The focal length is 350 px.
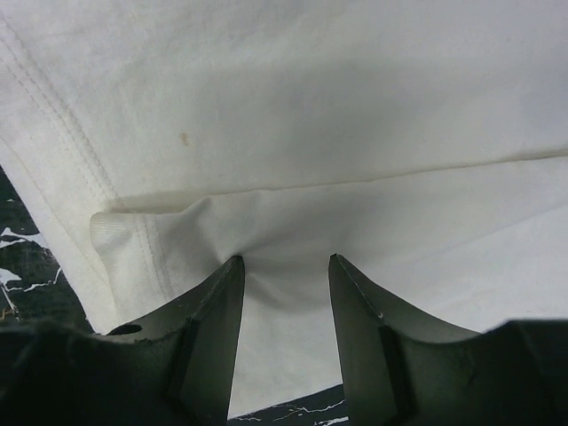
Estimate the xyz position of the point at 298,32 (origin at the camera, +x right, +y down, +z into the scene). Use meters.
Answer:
(0.004, -0.059, 0.111)

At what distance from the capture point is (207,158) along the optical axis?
0.404ft

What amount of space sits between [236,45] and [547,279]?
7.34 inches

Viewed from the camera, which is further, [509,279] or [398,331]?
[509,279]

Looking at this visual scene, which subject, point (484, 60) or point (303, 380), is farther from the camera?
point (303, 380)

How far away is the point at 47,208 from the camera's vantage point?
12.3 cm

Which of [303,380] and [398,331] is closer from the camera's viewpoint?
[398,331]

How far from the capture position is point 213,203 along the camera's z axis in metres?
0.130

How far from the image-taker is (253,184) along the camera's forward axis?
5.15 inches

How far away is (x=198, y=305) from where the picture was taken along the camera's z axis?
0.088 metres

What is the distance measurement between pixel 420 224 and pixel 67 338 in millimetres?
138

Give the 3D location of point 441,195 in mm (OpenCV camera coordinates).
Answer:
(65, -9, 145)

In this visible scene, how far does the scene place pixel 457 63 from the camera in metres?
0.122

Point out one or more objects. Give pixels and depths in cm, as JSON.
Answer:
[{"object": "cream cloth", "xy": [311, 106], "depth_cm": 12.1}]

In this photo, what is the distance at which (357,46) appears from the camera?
0.378ft

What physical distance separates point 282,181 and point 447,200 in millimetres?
71

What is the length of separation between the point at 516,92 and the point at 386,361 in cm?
12.3

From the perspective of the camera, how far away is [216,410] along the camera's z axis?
0.325 feet
